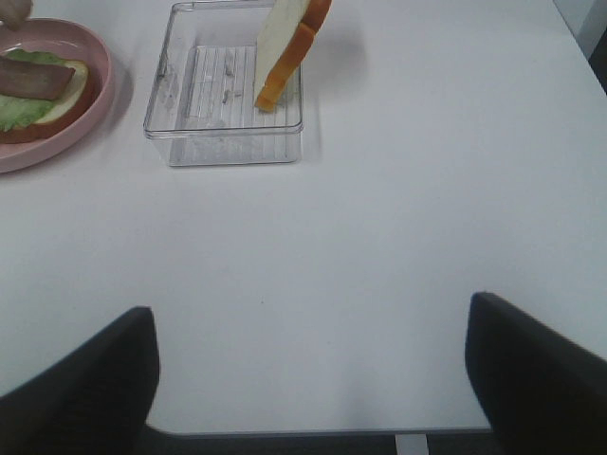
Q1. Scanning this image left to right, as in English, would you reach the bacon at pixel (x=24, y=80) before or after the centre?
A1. before

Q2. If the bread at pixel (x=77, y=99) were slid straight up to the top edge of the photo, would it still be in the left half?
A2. yes

